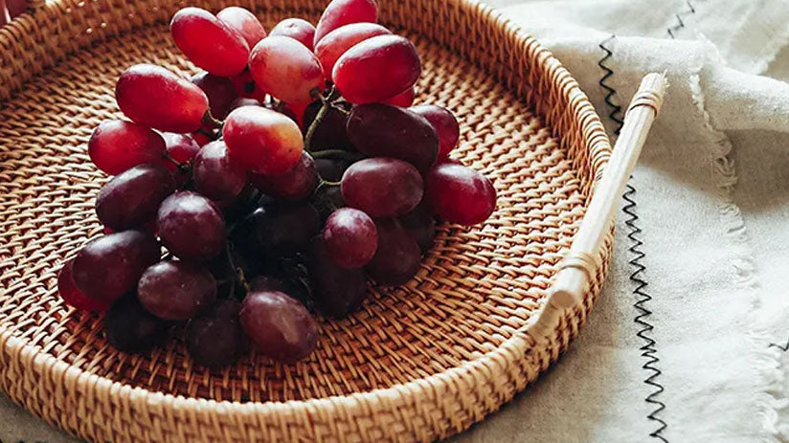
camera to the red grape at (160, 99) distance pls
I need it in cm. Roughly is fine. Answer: It's 64 cm away.
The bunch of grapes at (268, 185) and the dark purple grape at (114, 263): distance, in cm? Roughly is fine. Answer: My estimate is 6 cm.
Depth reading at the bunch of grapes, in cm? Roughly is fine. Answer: It's 62 cm away.
